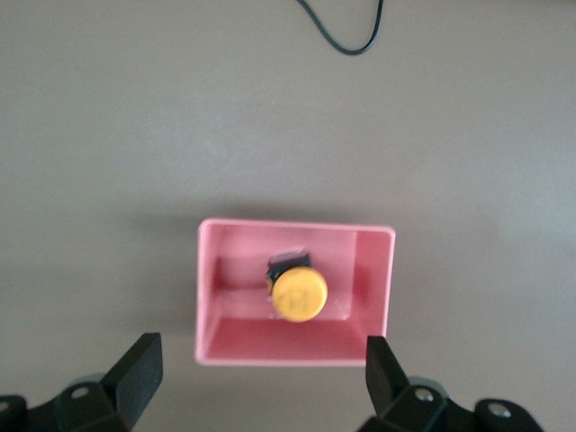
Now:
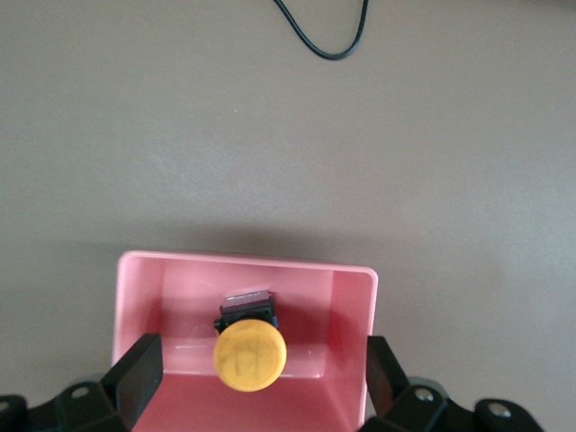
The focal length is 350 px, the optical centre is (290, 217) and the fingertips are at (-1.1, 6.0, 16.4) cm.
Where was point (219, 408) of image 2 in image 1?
[272, 339]
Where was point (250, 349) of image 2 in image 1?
[301, 288]
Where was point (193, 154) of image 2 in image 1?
[239, 140]
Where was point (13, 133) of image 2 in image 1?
[94, 128]
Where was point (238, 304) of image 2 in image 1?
[282, 261]
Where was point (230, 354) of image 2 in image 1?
[286, 293]
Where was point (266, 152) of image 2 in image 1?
[299, 136]
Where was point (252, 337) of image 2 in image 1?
[301, 279]
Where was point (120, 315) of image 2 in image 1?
[201, 269]
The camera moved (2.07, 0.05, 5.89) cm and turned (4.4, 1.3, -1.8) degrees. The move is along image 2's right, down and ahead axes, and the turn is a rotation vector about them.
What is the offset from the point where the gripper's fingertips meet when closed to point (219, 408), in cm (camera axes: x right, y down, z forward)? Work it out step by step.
In image 1: (272, 339)
Lens distortion: small
With the camera's turn undone = (272, 339) rotated by (-4.4, -1.3, 1.8) degrees = (259, 369)
Parallax in x = 259 - 219 = 40 px
Pixels from centre = 259 - 290 = -31 px
Depth = (focal length × move right - pixels from centre × move ahead) / parallax = (350 × 2.07 - (-31) × 5.89) / 40 = (724.5 - (-182.59)) / 40 = 907.09 / 40 = 22.7 cm
Right of the camera = (x - centre x) × depth / focal length = (219 - 290) × 22.7 / 350 = -4.6 cm
Down from the camera = (y - centre y) × depth / focal length = (408 - 217) × 22.7 / 350 = 12.4 cm
Offset = (right, down, depth) - fingertips = (-4.6, 12.4, 22.7) - (-1.1, 6.0, 16.4) = (-3.5, 6.4, 6.3) cm
Would closing now pinch that exact spot? no
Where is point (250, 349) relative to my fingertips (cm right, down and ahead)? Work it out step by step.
In image 1: (301, 288)
Lens distortion: small
With the camera's turn undone = (301, 288) rotated by (-4.4, -1.3, 1.8) degrees = (290, 317)
Parallax in x = 290 - 250 = 40 px
Pixels from centre = 290 - 290 = 0 px
Depth = (focal length × move right - pixels from centre × move ahead) / parallax = (350 × 2.07 - 0 × 5.89) / 40 = (724.5 - 0) / 40 = 724.5 / 40 = 18.1 cm
Right of the camera = (x - centre x) × depth / focal length = (250 - 290) × 18.1 / 350 = -2.1 cm
Down from the camera = (y - centre y) × depth / focal length = (349 - 217) × 18.1 / 350 = 6.8 cm
Offset = (right, down, depth) - fingertips = (-2.1, 6.8, 18.1) - (-1.1, 6.0, 16.4) = (-1.0, 0.8, 1.7) cm
Would closing now pinch that exact spot? no
